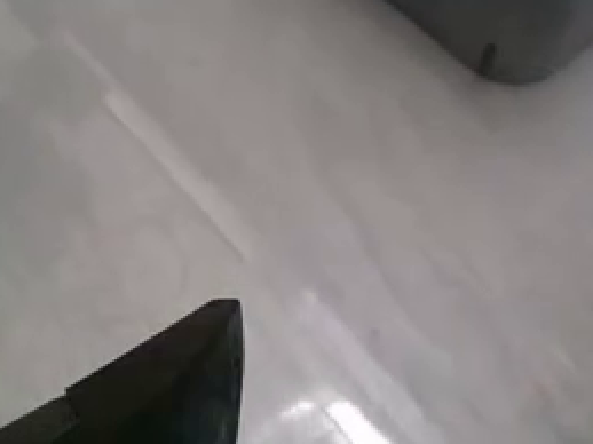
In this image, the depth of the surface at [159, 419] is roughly 74mm.
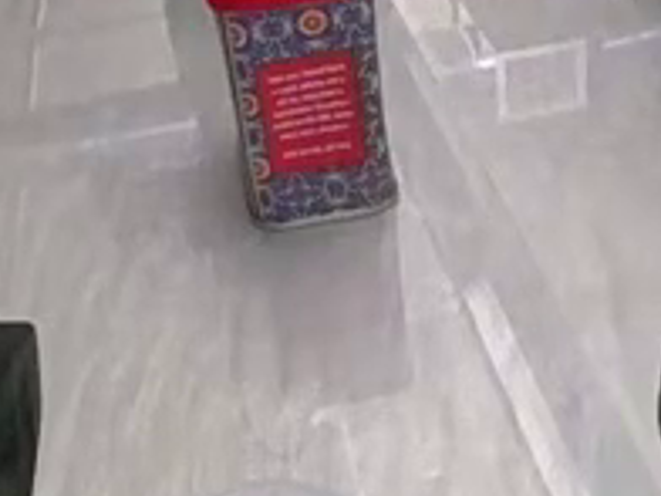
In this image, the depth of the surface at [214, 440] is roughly 269mm.
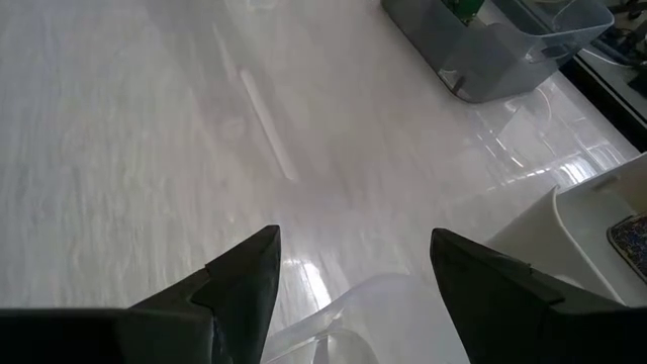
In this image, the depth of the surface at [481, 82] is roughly 301mm.
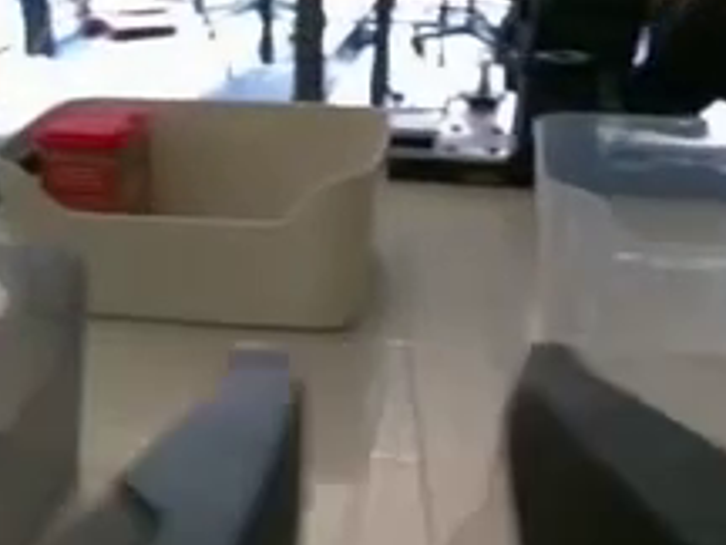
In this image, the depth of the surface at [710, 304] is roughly 533mm.
